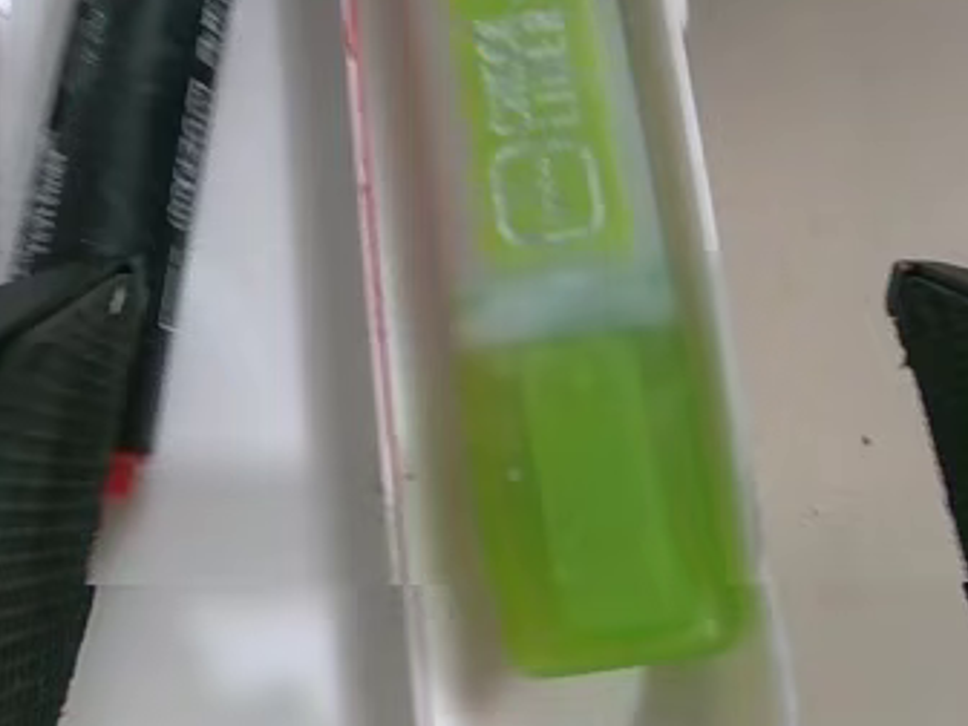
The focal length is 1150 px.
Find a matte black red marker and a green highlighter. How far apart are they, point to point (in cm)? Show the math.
Matte black red marker: at (133, 102), depth ≈ 12.4 cm
Green highlighter: at (586, 419), depth ≈ 11.4 cm
Offset across the image ≈ 5.8 cm
Depth offset = 12.4 − 11.4 = 1.0 cm
Straight-line distance = √(offset across the image² + depth offset²) = √(5.8² + 1.0²) = 5.9 cm
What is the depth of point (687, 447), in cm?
11.5
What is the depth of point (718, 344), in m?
0.12
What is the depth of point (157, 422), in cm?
12.3
